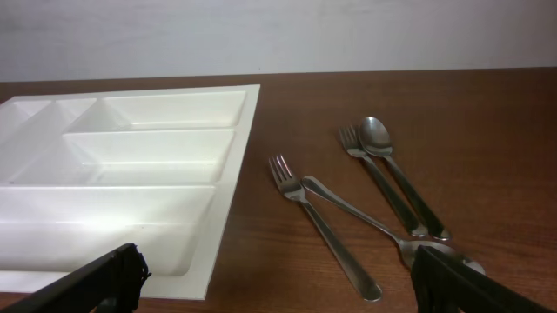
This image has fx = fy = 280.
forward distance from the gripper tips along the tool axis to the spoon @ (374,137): 31 cm.
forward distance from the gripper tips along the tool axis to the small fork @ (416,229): 16 cm.
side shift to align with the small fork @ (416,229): Right: 14 cm.
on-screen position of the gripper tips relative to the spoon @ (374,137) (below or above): Below.
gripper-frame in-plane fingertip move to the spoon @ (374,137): Right: 14 cm, then down: 7 cm.
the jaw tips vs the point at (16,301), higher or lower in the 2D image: Higher.
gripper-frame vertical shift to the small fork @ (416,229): Down: 12 cm.
